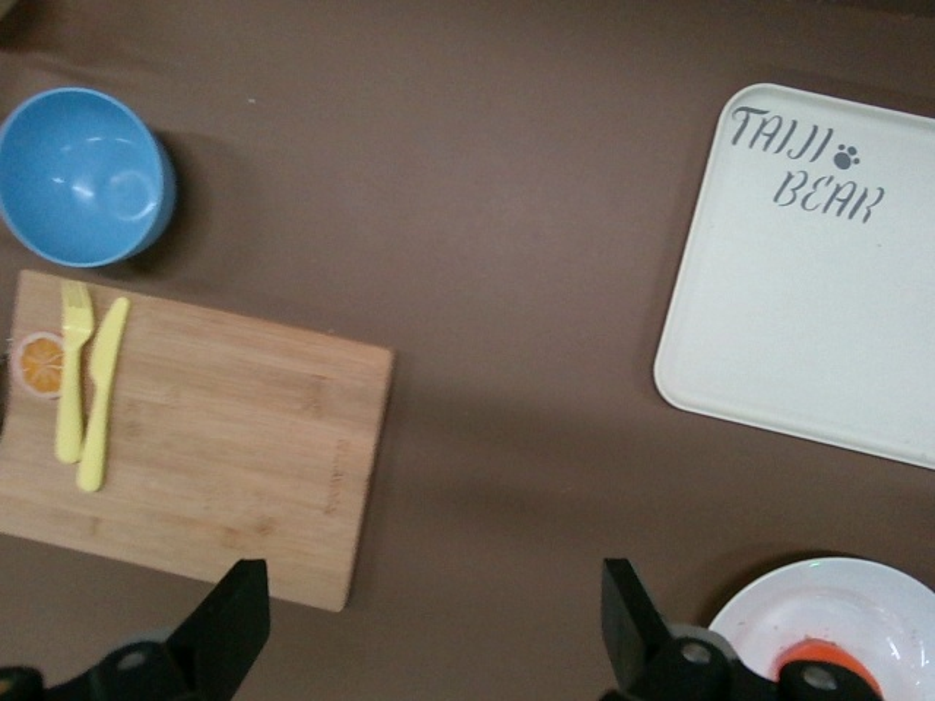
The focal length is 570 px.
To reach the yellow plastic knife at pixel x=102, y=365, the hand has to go left.
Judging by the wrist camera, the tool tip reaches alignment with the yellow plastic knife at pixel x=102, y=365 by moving up.
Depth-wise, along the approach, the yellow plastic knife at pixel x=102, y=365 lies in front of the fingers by 12.6 inches.
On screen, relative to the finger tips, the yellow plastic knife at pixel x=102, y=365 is higher.
